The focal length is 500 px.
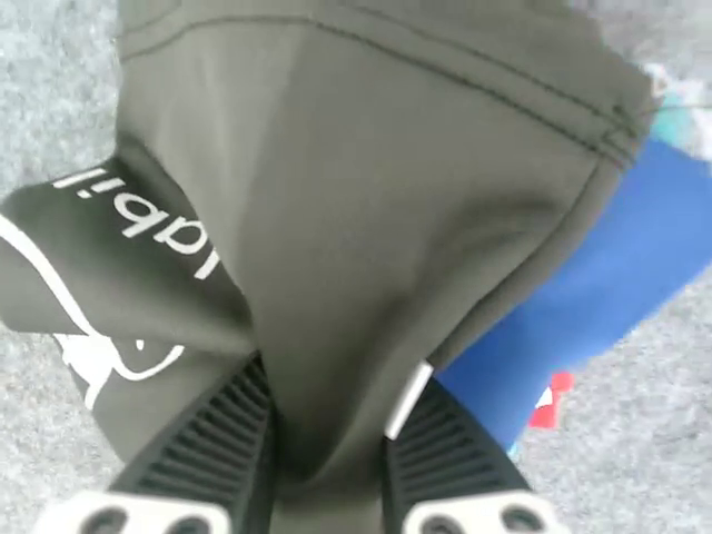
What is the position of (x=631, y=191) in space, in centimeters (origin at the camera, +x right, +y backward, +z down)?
(6.9, -13.2, -2.0)

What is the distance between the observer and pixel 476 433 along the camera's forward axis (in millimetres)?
95

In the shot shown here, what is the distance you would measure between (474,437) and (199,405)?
53mm

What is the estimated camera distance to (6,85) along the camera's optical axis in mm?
213

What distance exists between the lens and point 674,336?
0.246 m

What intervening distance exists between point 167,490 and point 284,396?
3.5 centimetres

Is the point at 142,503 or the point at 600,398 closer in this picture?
the point at 142,503

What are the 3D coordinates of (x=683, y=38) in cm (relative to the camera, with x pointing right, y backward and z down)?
(13.5, -21.4, -9.8)

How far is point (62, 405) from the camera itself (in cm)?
24.9

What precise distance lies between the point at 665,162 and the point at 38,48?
0.239 metres

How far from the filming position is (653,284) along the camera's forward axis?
132mm

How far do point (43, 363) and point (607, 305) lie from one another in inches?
9.80

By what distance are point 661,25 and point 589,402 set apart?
176mm

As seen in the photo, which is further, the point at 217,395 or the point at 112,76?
the point at 112,76

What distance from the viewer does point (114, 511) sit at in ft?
0.235

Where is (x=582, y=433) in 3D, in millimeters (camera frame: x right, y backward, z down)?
(110, -258, 85)

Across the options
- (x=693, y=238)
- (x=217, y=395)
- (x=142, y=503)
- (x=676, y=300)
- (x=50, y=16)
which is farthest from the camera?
(x=676, y=300)

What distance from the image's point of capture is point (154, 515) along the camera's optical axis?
0.071 metres

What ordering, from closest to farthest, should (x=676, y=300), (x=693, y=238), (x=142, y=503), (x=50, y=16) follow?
(x=142, y=503), (x=693, y=238), (x=50, y=16), (x=676, y=300)

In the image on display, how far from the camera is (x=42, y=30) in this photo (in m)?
0.208

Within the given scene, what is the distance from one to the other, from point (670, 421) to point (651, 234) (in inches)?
6.81

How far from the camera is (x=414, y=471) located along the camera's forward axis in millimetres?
87

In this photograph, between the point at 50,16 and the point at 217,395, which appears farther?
the point at 50,16
